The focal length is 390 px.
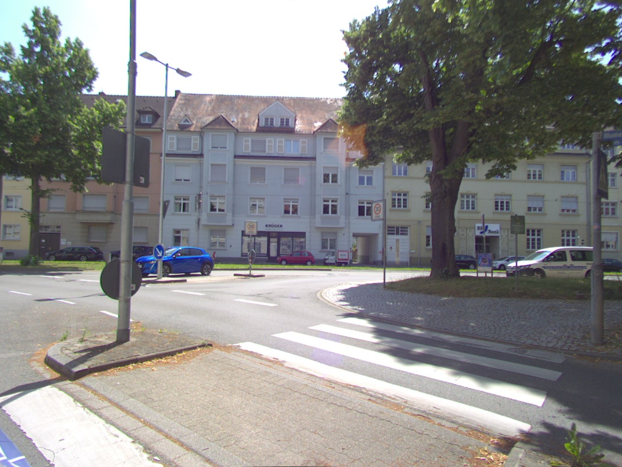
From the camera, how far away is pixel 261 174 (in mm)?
40626

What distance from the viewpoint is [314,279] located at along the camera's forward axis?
1846cm

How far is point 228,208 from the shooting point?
3916 cm

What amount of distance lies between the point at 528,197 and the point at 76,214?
4724 centimetres

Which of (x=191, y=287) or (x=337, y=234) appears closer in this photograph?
(x=191, y=287)

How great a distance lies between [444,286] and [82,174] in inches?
894

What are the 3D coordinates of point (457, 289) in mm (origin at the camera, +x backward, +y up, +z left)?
(-11374, -1573, -4193)

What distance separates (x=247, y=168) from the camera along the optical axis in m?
40.4

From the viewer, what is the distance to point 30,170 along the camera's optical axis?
22872mm

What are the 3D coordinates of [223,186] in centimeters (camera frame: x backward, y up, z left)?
(-3924, 470, 897)

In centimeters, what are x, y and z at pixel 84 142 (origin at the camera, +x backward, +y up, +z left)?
(-2295, 536, 1377)

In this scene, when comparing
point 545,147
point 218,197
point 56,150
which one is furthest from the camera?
point 218,197

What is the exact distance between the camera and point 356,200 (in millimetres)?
41098

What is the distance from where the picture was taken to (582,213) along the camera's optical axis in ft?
141

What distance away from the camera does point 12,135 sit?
21.9m

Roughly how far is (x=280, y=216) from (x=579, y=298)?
1267 inches

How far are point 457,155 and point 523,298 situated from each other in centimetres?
574

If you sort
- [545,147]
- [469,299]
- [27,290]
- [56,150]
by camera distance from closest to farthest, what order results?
[469,299] < [27,290] < [545,147] < [56,150]

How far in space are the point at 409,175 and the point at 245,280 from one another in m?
29.3

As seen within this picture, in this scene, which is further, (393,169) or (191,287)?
(393,169)

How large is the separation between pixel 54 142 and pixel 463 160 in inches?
871

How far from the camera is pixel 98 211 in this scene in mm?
38133

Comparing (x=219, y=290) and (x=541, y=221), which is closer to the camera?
(x=219, y=290)
